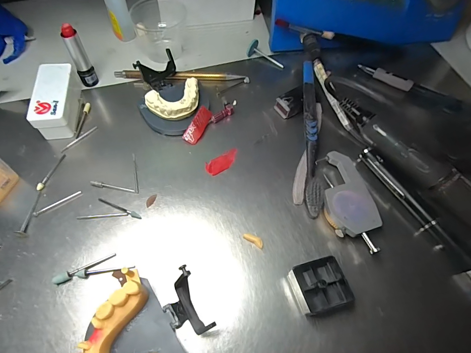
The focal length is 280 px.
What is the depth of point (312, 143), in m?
0.26
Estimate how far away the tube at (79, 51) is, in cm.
30.5
